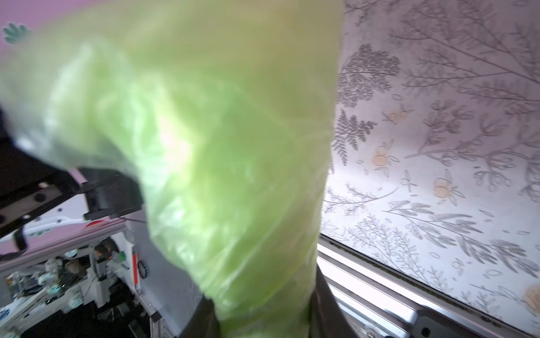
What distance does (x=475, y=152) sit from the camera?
16.7 centimetres

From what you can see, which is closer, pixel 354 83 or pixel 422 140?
pixel 422 140

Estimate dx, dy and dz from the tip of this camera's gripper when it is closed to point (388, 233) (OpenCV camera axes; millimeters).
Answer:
(138, 21, 119)

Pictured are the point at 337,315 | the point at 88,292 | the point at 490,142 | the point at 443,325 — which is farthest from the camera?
the point at 88,292

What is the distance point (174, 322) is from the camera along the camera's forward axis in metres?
0.580

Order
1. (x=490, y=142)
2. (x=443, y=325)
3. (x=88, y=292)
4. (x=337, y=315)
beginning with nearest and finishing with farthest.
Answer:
1. (x=337, y=315)
2. (x=490, y=142)
3. (x=443, y=325)
4. (x=88, y=292)

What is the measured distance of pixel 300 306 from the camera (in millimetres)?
67

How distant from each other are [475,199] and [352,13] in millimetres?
208

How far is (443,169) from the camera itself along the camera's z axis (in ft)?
0.592

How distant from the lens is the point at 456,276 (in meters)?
0.186

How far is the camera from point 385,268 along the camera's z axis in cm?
22.0

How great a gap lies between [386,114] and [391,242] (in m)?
0.133

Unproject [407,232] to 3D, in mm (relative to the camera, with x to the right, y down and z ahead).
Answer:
(152, 67, 204)

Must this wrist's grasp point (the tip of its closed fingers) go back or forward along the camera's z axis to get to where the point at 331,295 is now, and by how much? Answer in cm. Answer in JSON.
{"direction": "back", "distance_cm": 2.5}

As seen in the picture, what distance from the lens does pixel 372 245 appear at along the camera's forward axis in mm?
225

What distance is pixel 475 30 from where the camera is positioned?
0.157m

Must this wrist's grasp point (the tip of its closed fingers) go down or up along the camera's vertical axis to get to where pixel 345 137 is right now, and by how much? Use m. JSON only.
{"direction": "up", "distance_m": 0.082}

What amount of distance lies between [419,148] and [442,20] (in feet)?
0.346

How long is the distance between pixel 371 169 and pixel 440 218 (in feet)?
0.244

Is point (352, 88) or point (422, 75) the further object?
point (352, 88)

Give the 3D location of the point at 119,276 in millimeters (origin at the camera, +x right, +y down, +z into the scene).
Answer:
(-631, 445, 815)

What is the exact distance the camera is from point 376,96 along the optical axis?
0.665ft

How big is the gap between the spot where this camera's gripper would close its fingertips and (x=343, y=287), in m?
0.211

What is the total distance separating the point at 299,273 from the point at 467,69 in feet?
0.719

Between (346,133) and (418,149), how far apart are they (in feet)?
0.229

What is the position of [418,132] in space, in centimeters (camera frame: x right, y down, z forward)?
(15.1, -3.1, 18.7)

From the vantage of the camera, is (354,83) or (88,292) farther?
(88,292)
